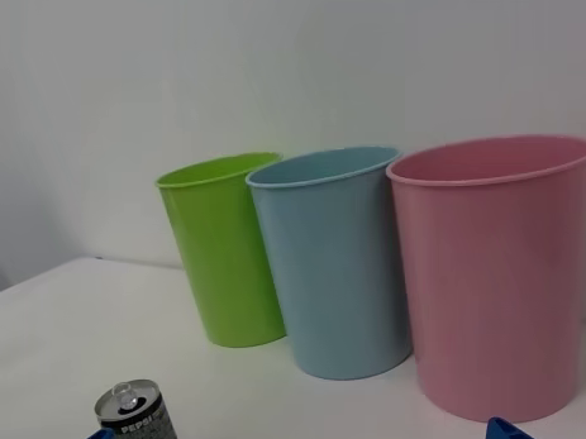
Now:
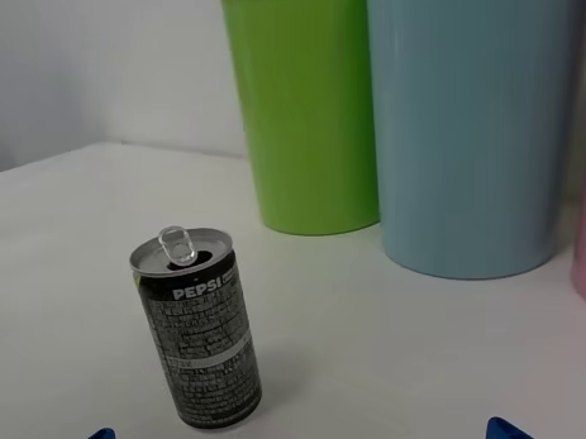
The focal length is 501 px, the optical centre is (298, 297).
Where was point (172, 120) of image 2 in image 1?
[137, 241]
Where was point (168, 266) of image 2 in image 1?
[119, 411]
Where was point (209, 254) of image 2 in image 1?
[144, 400]
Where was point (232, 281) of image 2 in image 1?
[160, 415]
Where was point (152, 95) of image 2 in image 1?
[119, 221]
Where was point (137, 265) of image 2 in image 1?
[99, 412]
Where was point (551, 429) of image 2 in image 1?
out of view
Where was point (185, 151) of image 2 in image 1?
[149, 264]
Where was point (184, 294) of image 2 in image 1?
[128, 429]
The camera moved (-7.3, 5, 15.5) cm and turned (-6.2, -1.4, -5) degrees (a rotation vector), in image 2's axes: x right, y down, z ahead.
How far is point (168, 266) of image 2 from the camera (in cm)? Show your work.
In image 1: (119, 411)
Lens distortion: small
Corrected for the turn = (119, 411) rotated by (6.2, 1.4, 5) degrees = (129, 340)
Shift in y = 340 − 266 = 74 px
Pixels from centre = 340 − 297 = 43 px
Depth = (focal length × move down − pixels from centre × move ahead) / shift = (501 × 5 − 43 × 15.5) / 74 = (2505 − 666.5) / 74 = 1838.5 / 74 = 24.8 cm
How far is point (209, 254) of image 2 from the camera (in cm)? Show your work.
In image 1: (144, 400)
Lens distortion: small
Corrected for the turn = (144, 400) rotated by (6.2, 1.4, 5) degrees = (154, 331)
Shift in y = 331 − 254 = 77 px
Pixels from centre = 331 − 297 = 34 px
Depth = (focal length × move down − pixels from centre × move ahead) / shift = (501 × 5 − 34 × 15.5) / 77 = (2505 − 527) / 77 = 1978 / 77 = 25.7 cm
